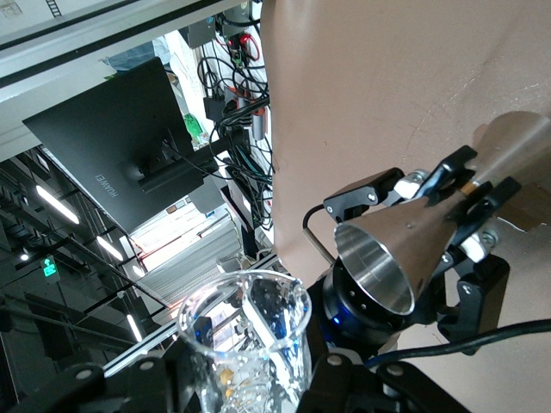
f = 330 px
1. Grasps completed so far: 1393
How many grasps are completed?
So far, 1393 grasps have been completed.
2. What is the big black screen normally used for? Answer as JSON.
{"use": "displaying images from a computer"}
3. Could you estimate how much farther the spot at (269, 186) is from the camera than the spot at (245, 340) (centimeters)? Use a full sentence.
From the camera, the spot at (269, 186) is more distant than the spot at (245, 340) by 88.9 cm.
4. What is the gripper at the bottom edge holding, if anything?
a clear, see-through cup
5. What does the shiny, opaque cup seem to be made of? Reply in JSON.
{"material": "metal"}
